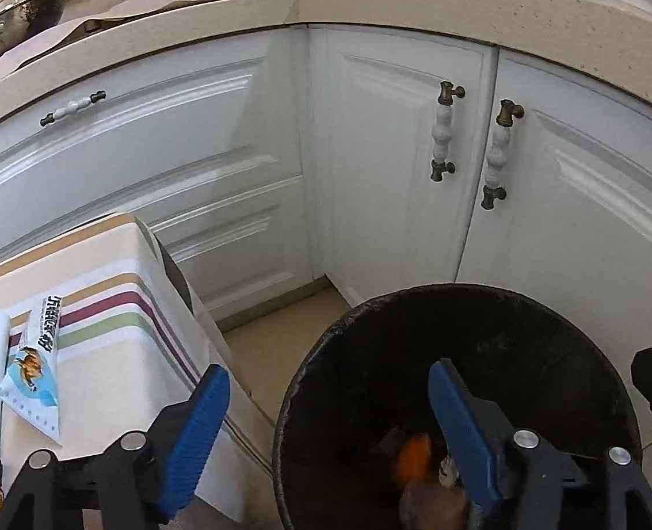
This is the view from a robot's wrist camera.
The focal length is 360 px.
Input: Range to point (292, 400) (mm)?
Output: Around 216 mm.
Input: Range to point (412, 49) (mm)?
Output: Around 362 mm.
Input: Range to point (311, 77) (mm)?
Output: Around 599 mm.
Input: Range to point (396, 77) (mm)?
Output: Around 412 mm.
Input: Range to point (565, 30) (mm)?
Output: Around 174 mm.
